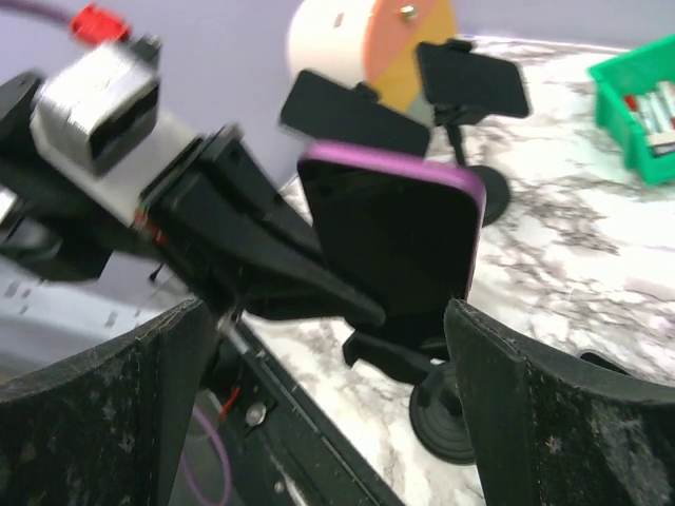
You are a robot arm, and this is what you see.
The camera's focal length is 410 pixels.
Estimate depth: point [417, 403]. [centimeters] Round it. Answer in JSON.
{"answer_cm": 48}
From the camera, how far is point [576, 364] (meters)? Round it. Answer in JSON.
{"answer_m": 0.09}
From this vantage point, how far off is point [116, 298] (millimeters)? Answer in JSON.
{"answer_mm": 770}
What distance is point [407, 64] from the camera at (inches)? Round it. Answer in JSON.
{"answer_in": 24}
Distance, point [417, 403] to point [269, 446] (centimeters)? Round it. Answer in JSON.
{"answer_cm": 21}
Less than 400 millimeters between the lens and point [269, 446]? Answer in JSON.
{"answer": false}
